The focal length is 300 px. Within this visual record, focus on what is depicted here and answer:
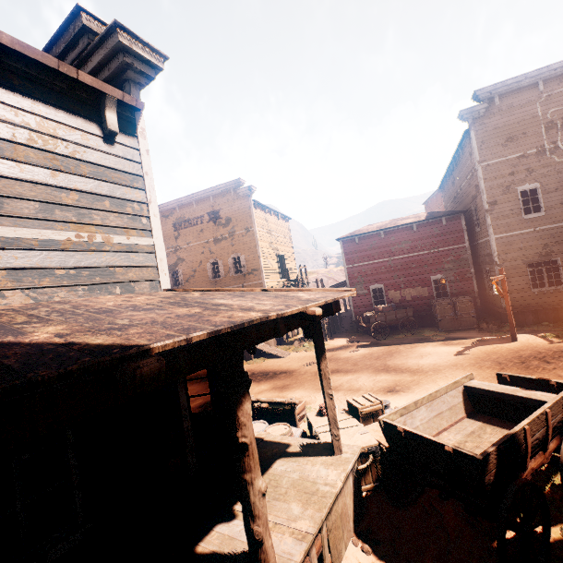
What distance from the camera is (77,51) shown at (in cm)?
509

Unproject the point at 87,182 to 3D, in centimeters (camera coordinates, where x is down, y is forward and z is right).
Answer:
(-131, 394, -256)

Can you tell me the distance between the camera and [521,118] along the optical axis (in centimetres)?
1524

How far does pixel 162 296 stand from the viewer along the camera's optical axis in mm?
4016

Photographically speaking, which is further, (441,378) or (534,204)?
(534,204)

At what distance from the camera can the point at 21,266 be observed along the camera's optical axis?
321cm

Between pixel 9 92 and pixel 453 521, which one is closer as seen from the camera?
pixel 9 92

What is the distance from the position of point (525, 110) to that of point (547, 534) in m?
19.1

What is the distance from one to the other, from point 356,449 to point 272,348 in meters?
14.0

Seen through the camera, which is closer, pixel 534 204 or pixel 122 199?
pixel 122 199

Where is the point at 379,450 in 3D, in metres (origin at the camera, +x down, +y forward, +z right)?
(3.46, 6.00, 2.01)

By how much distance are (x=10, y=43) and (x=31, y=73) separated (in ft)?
1.08

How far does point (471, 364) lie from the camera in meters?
11.4

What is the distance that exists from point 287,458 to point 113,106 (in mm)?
6262

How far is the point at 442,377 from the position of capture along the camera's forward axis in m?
10.6

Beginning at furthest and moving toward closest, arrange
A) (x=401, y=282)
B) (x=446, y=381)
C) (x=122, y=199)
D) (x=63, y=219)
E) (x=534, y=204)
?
(x=401, y=282) → (x=534, y=204) → (x=446, y=381) → (x=122, y=199) → (x=63, y=219)

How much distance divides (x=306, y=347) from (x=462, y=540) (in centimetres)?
1475

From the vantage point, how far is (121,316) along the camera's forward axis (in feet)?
8.83

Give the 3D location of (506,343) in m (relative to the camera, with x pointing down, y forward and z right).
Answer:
(2.82, 13.19, 10.16)

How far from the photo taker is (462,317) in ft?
56.4

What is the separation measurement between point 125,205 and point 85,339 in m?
2.98

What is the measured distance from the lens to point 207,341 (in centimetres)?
253

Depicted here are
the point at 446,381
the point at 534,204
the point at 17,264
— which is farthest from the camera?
the point at 534,204
